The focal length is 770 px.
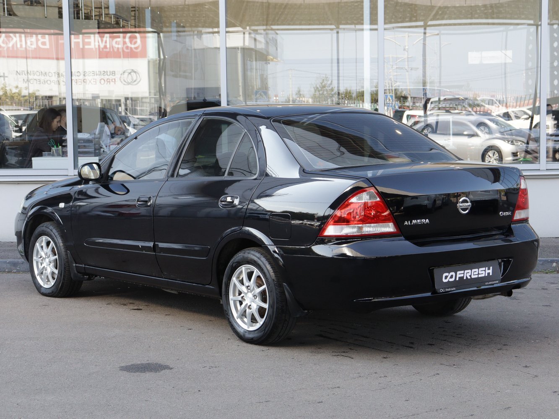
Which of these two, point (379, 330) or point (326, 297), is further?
point (379, 330)

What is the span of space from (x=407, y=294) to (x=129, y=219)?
2474mm

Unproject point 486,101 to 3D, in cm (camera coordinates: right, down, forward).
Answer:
(331, -173, 1237)

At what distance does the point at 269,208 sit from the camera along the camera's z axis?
5027mm

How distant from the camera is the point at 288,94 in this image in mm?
13164

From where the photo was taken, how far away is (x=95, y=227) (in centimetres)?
652

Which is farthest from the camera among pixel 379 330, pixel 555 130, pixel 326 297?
pixel 555 130

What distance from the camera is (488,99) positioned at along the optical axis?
1237cm

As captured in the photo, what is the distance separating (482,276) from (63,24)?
8639 millimetres

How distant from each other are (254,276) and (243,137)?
1020mm

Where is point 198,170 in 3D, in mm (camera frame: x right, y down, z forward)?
(-605, -288, 5746)

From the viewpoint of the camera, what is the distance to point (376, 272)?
462cm

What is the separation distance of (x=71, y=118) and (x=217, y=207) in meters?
6.78

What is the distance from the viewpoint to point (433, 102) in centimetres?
1253

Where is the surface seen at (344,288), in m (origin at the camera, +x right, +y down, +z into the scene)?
(0.39, 0.48, 4.70)

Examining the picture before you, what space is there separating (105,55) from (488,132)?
6.13m

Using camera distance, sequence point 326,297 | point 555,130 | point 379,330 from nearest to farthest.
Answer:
1. point 326,297
2. point 379,330
3. point 555,130

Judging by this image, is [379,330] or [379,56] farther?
[379,56]

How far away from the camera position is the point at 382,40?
1151 centimetres

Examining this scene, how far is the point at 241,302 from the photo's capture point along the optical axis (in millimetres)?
5398

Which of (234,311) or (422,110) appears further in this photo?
(422,110)

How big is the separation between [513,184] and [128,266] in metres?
3.06

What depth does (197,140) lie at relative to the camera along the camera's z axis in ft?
19.2
